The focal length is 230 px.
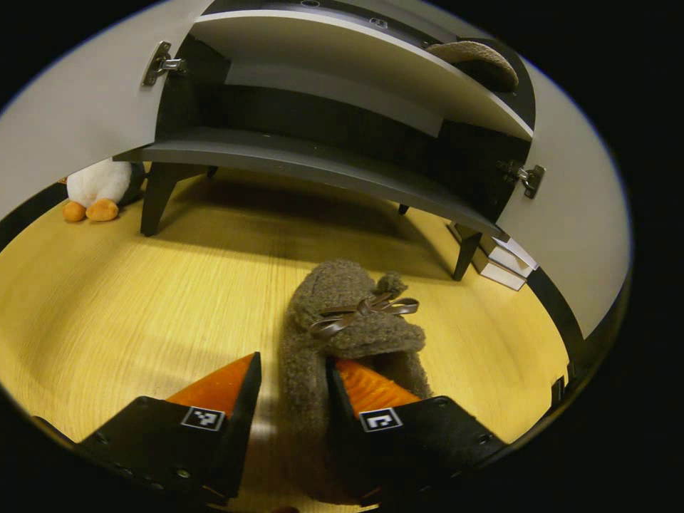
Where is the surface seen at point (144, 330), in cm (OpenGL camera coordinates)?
(-15.0, -6.7, -11.8)

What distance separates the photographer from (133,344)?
0.104 metres

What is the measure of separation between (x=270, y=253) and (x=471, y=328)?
29.1 cm

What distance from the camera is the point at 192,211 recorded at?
26.0cm

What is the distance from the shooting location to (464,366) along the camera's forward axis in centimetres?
20.8

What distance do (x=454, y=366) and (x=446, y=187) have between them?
37.3 centimetres

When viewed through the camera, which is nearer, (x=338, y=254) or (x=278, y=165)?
(x=278, y=165)

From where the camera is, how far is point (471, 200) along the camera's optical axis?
1.152 feet

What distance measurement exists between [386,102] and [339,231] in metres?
0.341

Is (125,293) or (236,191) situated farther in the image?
(236,191)

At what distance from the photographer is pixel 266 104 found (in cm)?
32.9

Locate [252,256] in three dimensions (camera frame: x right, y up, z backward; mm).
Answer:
(-97, 0, -234)

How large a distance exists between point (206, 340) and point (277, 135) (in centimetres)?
36.3

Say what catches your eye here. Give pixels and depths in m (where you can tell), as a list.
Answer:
- brown slipper [345, 335]: 0.119 m
- plush toy [95, 191]

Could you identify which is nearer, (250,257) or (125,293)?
(125,293)

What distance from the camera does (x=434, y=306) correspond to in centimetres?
28.0

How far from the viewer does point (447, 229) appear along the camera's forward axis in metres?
0.594

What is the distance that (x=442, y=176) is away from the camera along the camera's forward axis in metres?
0.438
